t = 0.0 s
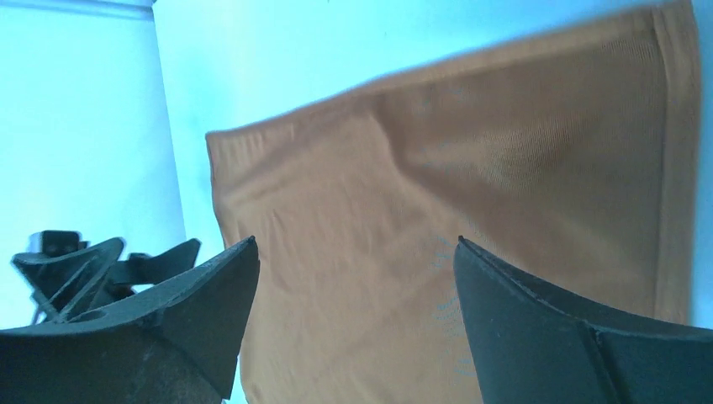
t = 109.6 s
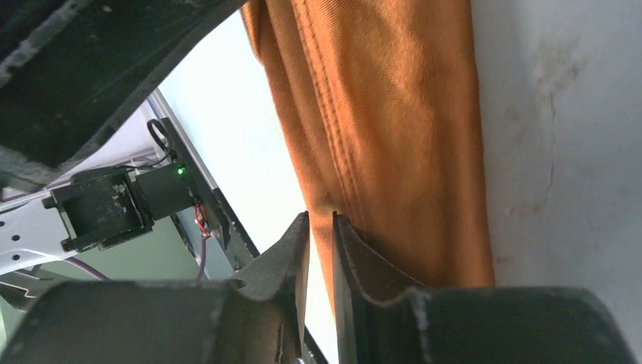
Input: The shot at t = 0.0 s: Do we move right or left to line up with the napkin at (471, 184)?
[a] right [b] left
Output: a
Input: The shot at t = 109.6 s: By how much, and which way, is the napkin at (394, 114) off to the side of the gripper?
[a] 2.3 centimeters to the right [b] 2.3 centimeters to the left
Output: a
